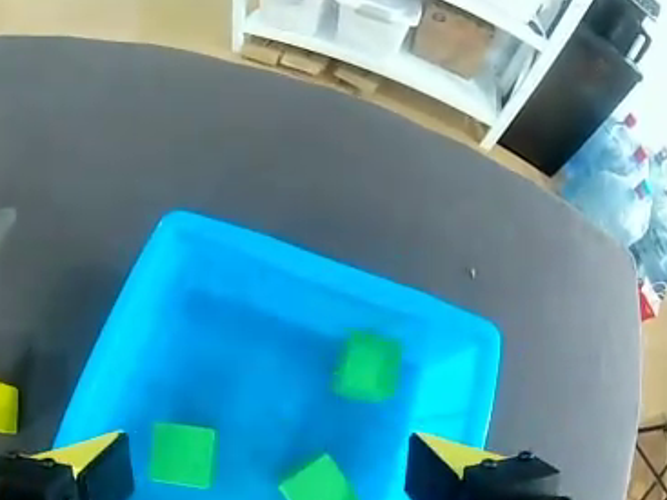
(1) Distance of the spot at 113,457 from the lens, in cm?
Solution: About 7.7 centimetres.
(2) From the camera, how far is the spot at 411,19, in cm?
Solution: 111.9 centimetres.
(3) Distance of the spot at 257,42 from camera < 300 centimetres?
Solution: yes
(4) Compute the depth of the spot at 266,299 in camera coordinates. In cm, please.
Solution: Around 19.7 centimetres.
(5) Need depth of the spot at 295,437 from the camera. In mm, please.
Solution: 187 millimetres.
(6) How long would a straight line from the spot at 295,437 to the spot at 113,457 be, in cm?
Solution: It's about 12.6 centimetres.
